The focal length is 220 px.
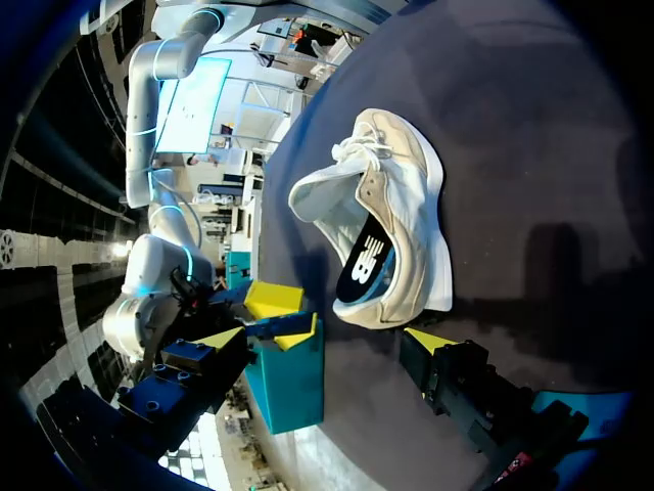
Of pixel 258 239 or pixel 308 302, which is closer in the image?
pixel 308 302

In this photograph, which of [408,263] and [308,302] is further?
[308,302]

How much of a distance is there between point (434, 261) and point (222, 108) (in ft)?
14.030

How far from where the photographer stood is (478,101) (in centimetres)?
15.3

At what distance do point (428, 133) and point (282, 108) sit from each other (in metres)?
3.644

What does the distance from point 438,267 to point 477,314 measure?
67mm

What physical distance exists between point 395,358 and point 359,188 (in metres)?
0.232

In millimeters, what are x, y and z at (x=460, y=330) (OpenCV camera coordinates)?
(145, 86, 188)

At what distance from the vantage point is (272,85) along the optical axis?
7.270 feet

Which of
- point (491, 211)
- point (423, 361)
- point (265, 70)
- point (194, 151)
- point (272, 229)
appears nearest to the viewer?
point (423, 361)

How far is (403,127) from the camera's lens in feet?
0.696

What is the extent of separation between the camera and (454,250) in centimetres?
20.4

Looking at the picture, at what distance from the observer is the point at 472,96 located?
15.8cm

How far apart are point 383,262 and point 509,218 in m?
0.134

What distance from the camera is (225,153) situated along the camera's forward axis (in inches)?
123.11

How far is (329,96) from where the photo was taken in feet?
1.524

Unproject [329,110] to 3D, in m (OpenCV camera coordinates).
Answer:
(0.011, -0.350, 0.461)

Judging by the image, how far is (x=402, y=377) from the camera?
9.84 inches

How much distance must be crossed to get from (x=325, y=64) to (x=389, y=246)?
8.205 ft

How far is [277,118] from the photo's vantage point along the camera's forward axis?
338.9cm

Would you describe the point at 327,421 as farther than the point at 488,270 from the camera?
Yes

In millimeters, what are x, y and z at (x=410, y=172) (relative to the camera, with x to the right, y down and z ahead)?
(88, -81, 202)

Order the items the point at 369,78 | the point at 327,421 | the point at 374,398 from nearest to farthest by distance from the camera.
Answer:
the point at 374,398, the point at 369,78, the point at 327,421
